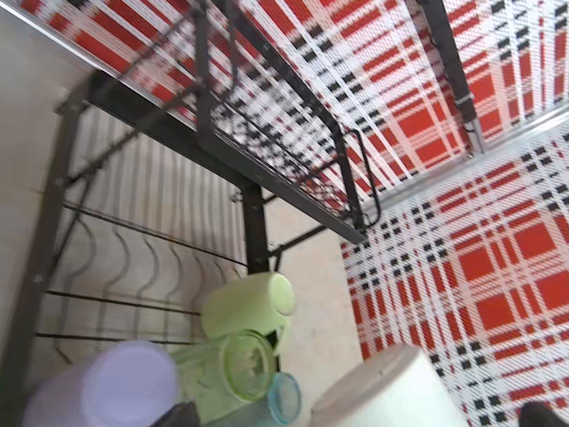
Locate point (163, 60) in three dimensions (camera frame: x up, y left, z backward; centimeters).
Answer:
(23.1, 18.6, -62.3)

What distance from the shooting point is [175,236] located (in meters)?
0.52

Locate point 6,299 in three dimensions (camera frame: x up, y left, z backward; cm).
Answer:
(-7.4, 24.3, -36.9)

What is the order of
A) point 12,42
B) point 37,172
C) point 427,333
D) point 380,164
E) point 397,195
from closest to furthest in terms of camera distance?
point 37,172 → point 12,42 → point 427,333 → point 380,164 → point 397,195

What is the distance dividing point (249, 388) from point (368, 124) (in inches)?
23.38

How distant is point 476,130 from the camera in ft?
2.37

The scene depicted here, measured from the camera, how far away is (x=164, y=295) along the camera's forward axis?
46.1 centimetres

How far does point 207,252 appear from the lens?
54.4 centimetres

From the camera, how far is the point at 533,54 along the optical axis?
598 mm

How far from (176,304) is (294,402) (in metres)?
0.19

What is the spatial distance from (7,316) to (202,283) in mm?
199

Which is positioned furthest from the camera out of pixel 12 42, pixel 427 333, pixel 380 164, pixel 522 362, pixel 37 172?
pixel 380 164

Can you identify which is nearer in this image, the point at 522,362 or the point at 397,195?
the point at 522,362

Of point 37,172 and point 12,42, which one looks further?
point 12,42

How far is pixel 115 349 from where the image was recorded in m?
0.26

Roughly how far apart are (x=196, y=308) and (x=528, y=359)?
66.7cm

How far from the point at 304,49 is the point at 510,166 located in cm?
57.9

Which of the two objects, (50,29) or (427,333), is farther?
(427,333)

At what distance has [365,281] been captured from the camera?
940mm

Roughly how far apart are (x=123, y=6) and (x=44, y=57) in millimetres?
124

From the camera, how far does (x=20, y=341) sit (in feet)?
1.02

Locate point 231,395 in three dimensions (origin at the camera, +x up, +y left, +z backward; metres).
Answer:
(-0.146, 0.042, -0.302)

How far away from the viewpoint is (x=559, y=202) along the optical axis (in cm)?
67.3
